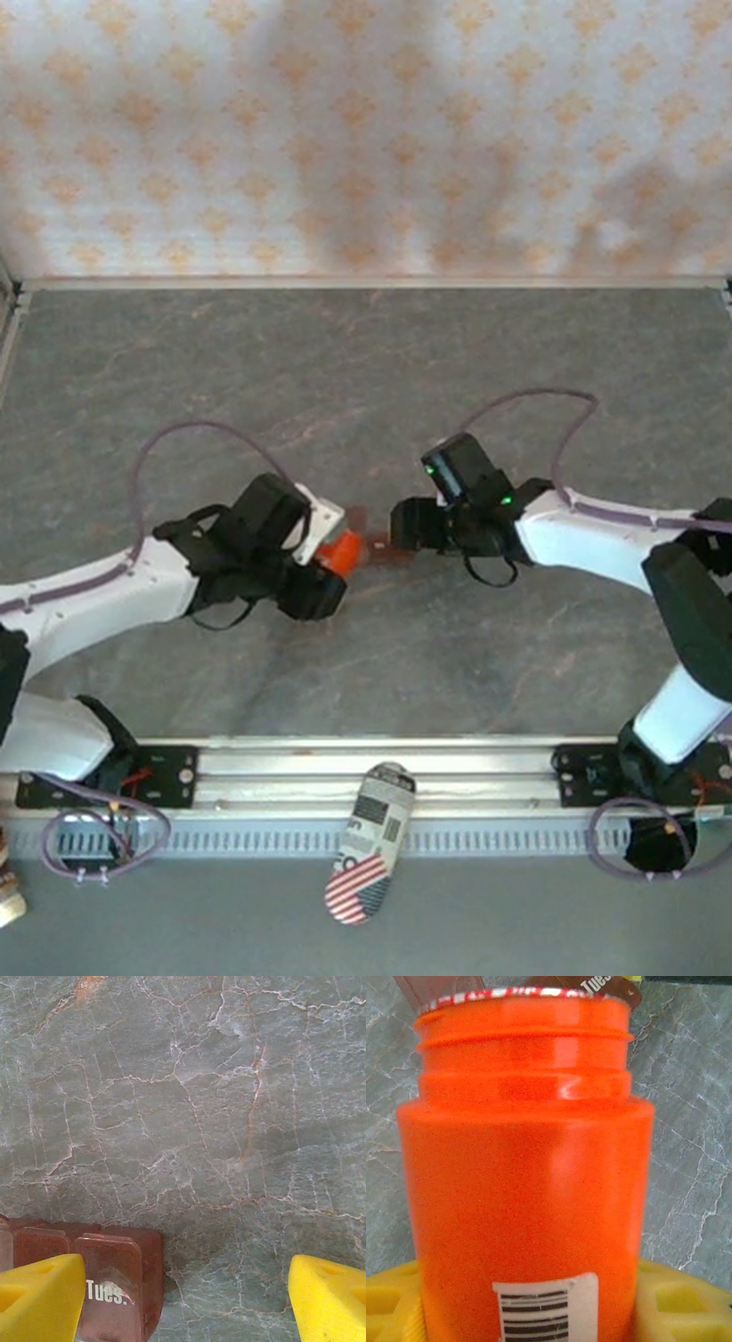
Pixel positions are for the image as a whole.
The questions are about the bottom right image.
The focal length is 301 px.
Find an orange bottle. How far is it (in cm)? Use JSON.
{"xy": [524, 1182], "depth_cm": 4.7}
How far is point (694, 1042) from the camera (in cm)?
16.6
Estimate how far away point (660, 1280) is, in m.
0.069
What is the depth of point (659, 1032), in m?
0.161
